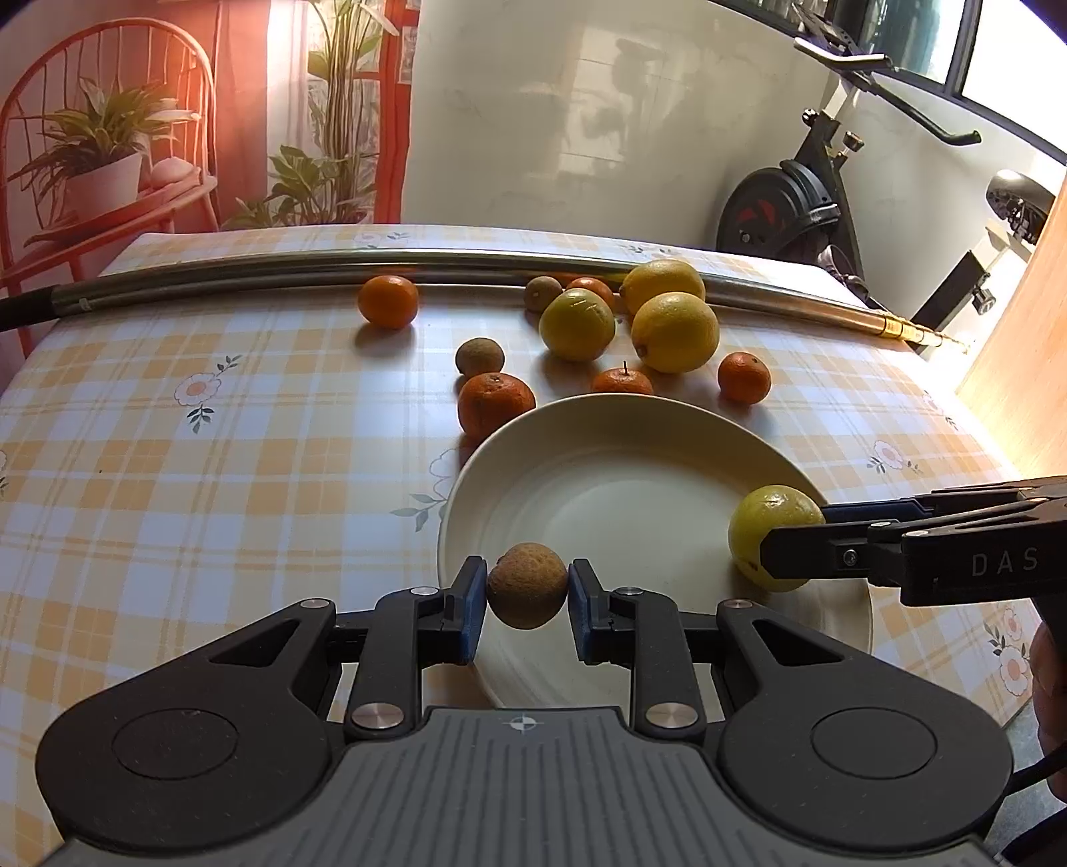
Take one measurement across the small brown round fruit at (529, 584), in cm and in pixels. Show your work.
True size ≈ 2.5 cm
Edges: (497, 617), (558, 555)
Size in the image = √((558 - 497)² + (617 - 555)²) = 87 px
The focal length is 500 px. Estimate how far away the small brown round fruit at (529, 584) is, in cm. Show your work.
Distance = focal length × true size / size in the image = 500 × 2.5 / 87 = 14.4 cm
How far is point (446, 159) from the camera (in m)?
1.21
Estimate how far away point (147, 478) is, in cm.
20.3
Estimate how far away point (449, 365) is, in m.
0.30
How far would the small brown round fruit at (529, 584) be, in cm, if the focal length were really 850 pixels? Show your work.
Distance = focal length × true size / size in the image = 850 × 2.5 / 87 = 24.4 cm
